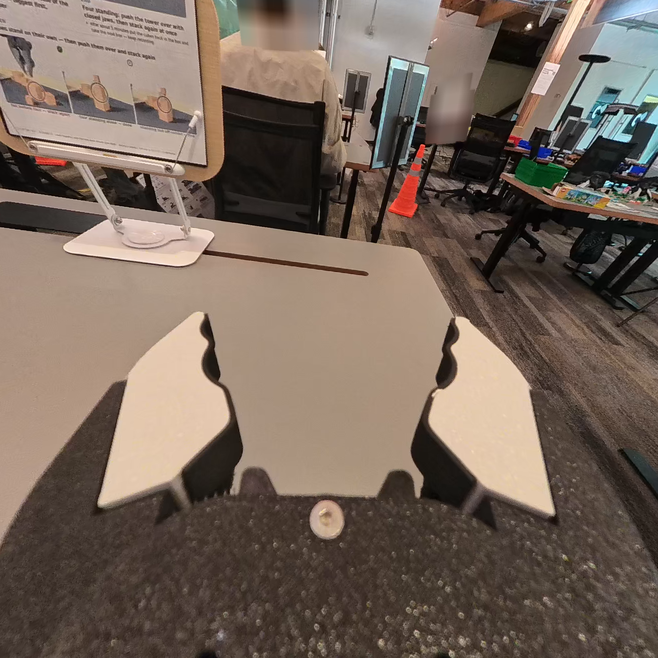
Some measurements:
Prompt: Depth of the table near [302, 338] from the viewer, in m?
Response: ~0.414m

Prompt: Please report the distance between the lens and the spot at [442, 626]. Measure in m.
Response: ~0.038m

Prompt: need distance the table near [302, 338] to the spot at [442, 626]
Measure in m.
Response: ~0.381m

Prompt: i need the depth for the spot at [447, 439]
Measure in m.
Response: ~0.068m

Prompt: What depth does the camera see the spot at [99, 455] at, in m?
Response: ~0.062m

Prompt: Tell me the distance from the camera to the spot at [116, 32]. Measure in m.
Response: ~0.359m

Prompt: Out of the spot at [641, 440] and the spot at [443, 424], which one is the farther away?
Response: the spot at [641, 440]

Prompt: How far away from the viewer does the spot at [498, 442] sit, in m?
Response: ~0.067m

